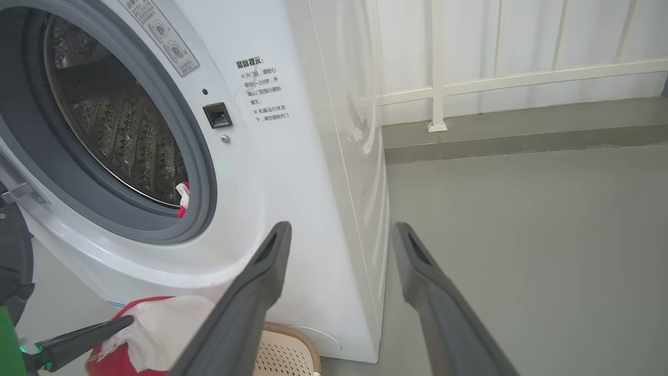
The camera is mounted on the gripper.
Operator: Of the white railing at 439,88 and the basket at 284,355, which sits deeper in the scene?
Robot: The white railing
Operator: Of the point at 408,127 and the point at 216,244, which sits deeper in the scene?
Robot: The point at 408,127
Operator: Of the point at 392,76 and the point at 245,313, which sits deeper in the scene?
Robot: The point at 392,76
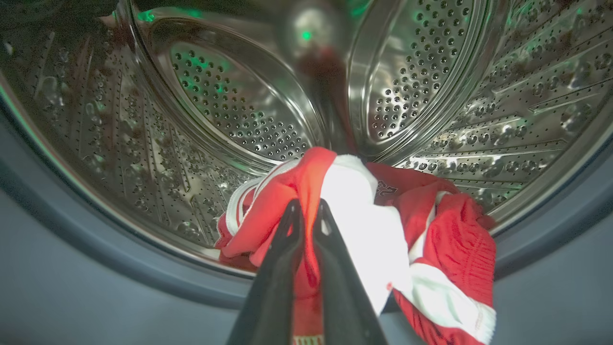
Operator: Of the point at 133,314 and the point at 70,298, which sits deeper in the scene?
Robot: The point at 133,314
Operator: Of the point at 223,118 and the clothes at 431,239, which sits deeper in the scene?
Robot: The point at 223,118
Operator: Of the point at 180,257 and the point at 86,299, which sits deeper in the scene?
Robot: The point at 180,257
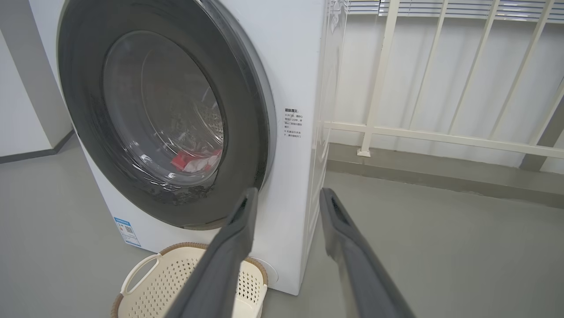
Operator: Of the white railing at 440,137 and the point at 74,270, which sits deeper in the scene?
Robot: The white railing at 440,137
Operator: Of the point at 320,30 and the point at 459,187, which sits deeper in the scene?
Robot: The point at 459,187
Operator: Of the point at 434,19 and the point at 392,153, which sits deeper in the scene?
Robot: The point at 392,153
